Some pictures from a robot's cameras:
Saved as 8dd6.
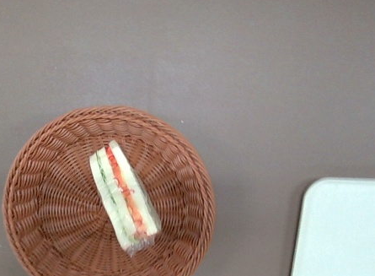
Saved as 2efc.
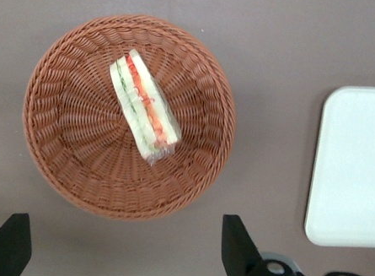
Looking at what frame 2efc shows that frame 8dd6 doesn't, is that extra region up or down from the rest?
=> Down
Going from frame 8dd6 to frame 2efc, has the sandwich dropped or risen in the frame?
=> Risen
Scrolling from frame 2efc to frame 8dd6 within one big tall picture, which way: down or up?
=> Up
